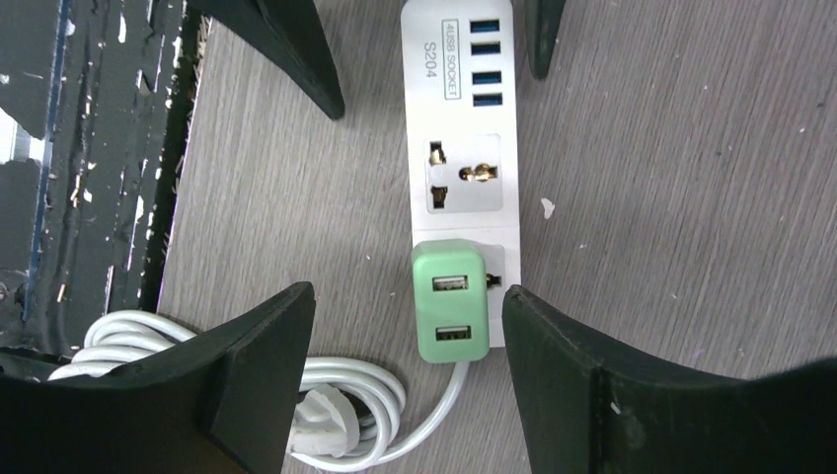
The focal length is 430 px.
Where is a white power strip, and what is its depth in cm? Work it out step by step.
Pixel: (457, 34)
Edges: (410, 175), (516, 170)
Span in the image = sqrt((516 - 410)**2 + (175 - 170)**2) = 106 px
True span ~ 4.7 cm
Distance from the camera = focal length * true span / span in the image = 430 * 4.7 / 106 = 19.1 cm
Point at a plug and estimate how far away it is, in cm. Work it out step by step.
Pixel: (448, 264)
Edges: (448, 240), (455, 361)
Span in the image = sqrt((455 - 448)**2 + (361 - 240)**2) = 121 px
True span ~ 5.1 cm
Distance from the camera = focal length * true span / span in the image = 430 * 5.1 / 121 = 18.1 cm
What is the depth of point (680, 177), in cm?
21.6
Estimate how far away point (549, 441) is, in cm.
10.0
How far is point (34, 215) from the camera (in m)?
0.23
